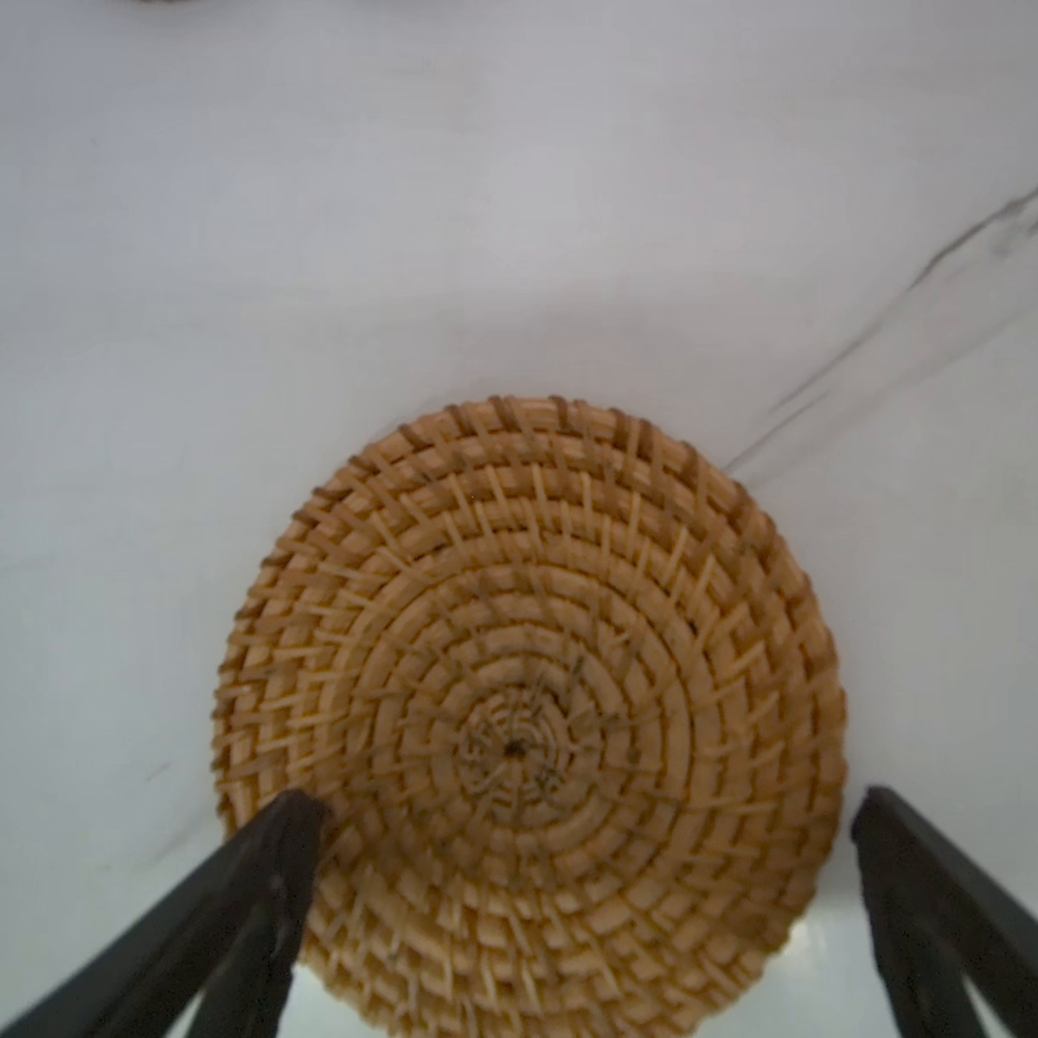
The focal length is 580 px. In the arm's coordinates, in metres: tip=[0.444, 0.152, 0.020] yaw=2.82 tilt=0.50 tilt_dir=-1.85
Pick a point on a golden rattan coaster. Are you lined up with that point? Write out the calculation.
Golden rattan coaster: pixel (533, 717)
Going straight down, the gripper lands at: (587, 829)
Offset right in the image ≈ -0.009 m
Offset up in the image ≈ 0.017 m
Image right, in the arm's axes = (cos(yaw), sin(yaw)) = (cos(2.82), sin(2.82)) = (-0.949, 0.316)
Image up, in the arm's axes = (-sin(yaw), cos(yaw)) = (-0.316, -0.949)
Move = offset right × image right + offset up × image up = -0.009 × (-0.949, 0.316) + 0.017 × (-0.316, -0.949) = (0.003, -0.019) m
New position = tip + move = (0.444, 0.152) + (0.003, -0.019) = (0.447, 0.133) m
Distance to move = √(0.003² + (-0.019)²) = 0.019 m
Lined up (within 0.02 m)? 0.019 < 0.02, so yes
